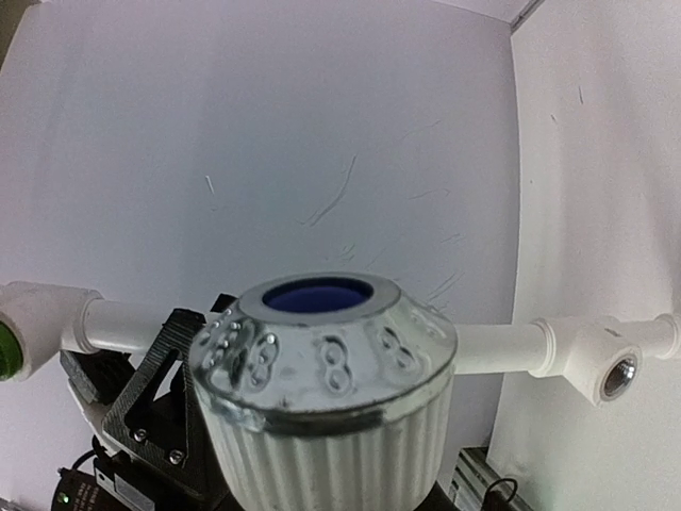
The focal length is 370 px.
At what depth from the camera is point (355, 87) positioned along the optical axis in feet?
1.66

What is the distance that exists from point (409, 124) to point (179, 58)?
1.241 feet

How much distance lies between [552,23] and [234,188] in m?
0.52

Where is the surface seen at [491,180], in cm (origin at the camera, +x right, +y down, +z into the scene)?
(24.0, -11.4, 51.4)

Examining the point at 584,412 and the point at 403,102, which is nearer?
the point at 584,412

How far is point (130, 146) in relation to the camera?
48.7cm

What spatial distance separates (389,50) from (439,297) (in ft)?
1.27

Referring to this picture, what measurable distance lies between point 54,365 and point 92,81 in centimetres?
47.8

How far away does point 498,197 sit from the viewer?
0.51 meters

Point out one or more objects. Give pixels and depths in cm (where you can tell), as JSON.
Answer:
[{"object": "knob", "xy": [319, 357]}, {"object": "pipe", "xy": [500, 346], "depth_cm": 16.2}]

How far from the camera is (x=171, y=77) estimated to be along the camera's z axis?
0.49m

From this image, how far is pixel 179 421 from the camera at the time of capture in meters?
0.15

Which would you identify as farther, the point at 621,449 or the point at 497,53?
the point at 497,53

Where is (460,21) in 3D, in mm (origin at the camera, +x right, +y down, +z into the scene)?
(217, -399, 514)

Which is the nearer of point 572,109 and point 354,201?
point 572,109

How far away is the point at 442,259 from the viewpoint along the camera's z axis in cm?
51.0

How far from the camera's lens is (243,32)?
50.0 cm

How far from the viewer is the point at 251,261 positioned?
0.50m
